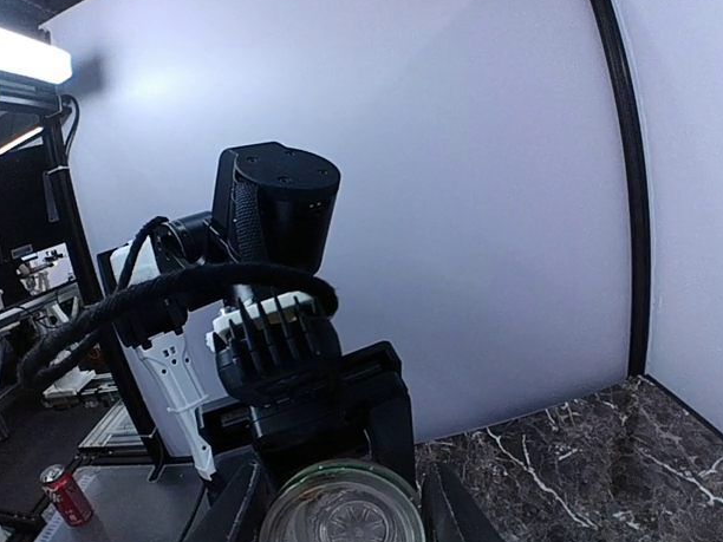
Input: Depth reading at the point at column 117, row 490? Give it in millimetres. A rough figure will do.
Output: 617 millimetres
Input: Estimate how far the point at column 612, row 437 lies from the point at column 445, row 134 in the physical scene. Give it in millimetres. A rough figure will do.
Output: 563 millimetres
Input: Would you say the point at column 508, row 415 or the point at column 612, row 437 is farther from the camera?
Output: the point at column 508, row 415
Input: How far off is the point at column 560, row 354 from whoever took this picture? Give it in millimetres. A rough figure will do.
Output: 694 millimetres
Input: For this image, is the point at column 362, row 387 less than 80 millimetres away from the camera? Write 1 for yes and 0 for no.
Output: 0
Input: How far is the point at column 560, row 354 located from the point at column 362, row 387? Give it in millimetres. A rough figure will do.
Output: 650 millimetres
Input: What is the distance between the camera and the point at column 27, row 50? Give it in millimetres. A rough figure will do.
Output: 369 millimetres
